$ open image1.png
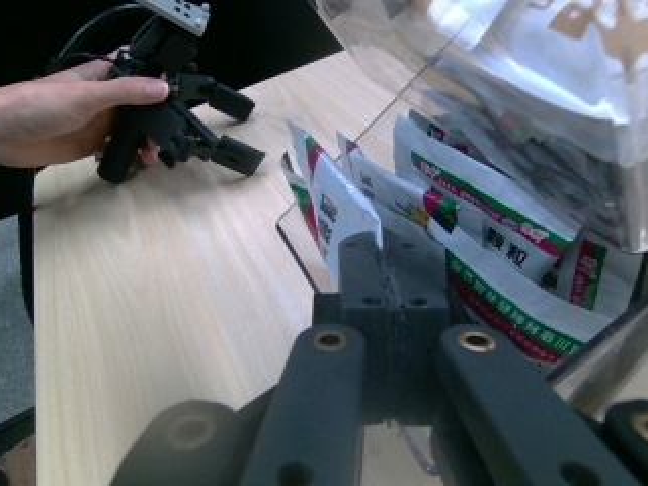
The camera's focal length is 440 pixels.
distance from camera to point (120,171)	390 millimeters
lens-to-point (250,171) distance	364 millimeters
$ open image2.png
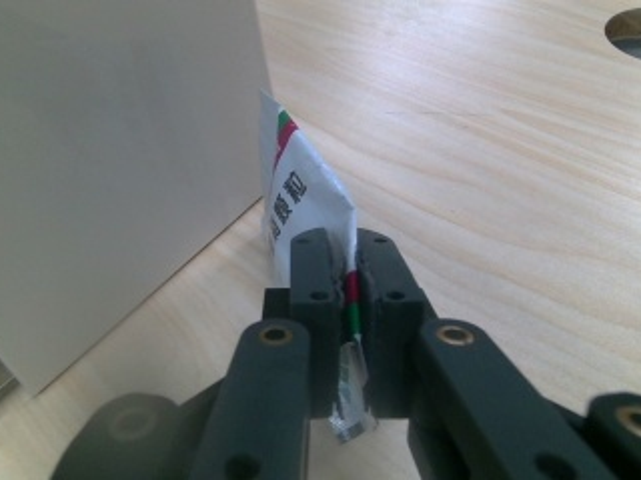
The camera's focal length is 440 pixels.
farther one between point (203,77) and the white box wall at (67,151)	point (203,77)
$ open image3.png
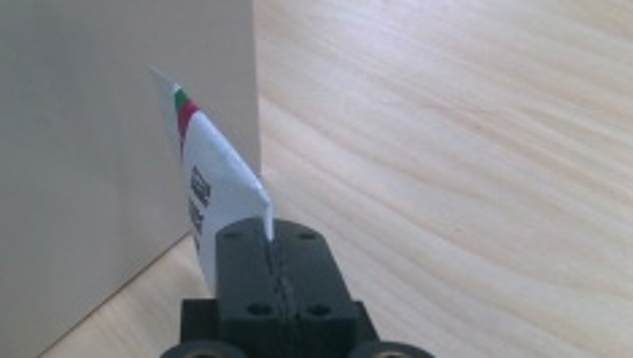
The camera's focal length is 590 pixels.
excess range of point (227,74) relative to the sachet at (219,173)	49 millimeters
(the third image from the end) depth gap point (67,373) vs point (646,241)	174 millimeters
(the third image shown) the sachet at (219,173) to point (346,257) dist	86 millimeters
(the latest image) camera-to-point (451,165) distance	220 millimeters
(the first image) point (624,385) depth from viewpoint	144 millimeters
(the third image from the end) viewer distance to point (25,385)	1202 millimeters
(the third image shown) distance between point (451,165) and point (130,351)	128 millimeters
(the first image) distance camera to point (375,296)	82 millimeters
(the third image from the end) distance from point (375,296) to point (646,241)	64 millimeters
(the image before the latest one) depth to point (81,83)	100 millimeters
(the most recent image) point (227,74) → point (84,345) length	93 millimeters
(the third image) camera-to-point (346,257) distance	193 millimeters
